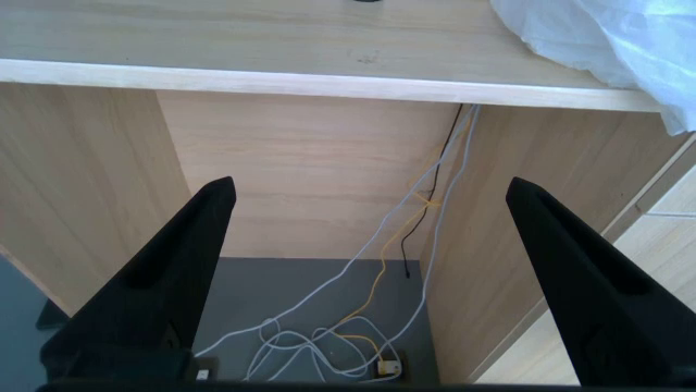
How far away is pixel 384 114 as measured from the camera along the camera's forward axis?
0.928 m

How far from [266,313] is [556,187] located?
969 millimetres

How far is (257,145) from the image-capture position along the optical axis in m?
0.989

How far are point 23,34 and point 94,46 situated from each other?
0.203 feet

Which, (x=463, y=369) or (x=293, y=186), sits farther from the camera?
(x=293, y=186)

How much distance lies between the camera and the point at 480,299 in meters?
0.894

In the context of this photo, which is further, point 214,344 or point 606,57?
point 214,344

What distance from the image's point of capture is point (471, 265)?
93.6 centimetres

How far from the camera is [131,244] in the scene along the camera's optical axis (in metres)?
0.801

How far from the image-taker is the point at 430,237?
1241 mm

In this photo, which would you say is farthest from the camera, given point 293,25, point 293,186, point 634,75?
point 293,186

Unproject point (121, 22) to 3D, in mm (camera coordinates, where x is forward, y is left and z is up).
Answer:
(338, 216, 171)

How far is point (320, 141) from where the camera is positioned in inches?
38.68

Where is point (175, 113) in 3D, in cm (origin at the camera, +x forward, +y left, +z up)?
(91.1, 44.1, 22.9)

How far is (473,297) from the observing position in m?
0.928

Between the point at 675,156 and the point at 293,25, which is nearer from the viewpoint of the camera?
the point at 293,25

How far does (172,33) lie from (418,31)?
0.241 meters

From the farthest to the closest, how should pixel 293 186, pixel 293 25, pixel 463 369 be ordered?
pixel 293 186 → pixel 463 369 → pixel 293 25

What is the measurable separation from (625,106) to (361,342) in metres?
1.029

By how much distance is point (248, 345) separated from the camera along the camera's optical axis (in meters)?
1.169

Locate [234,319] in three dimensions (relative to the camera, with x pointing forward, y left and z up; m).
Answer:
(1.221, 0.391, -0.384)

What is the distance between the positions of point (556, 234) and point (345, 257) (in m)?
1.277

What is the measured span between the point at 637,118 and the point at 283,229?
99.8cm
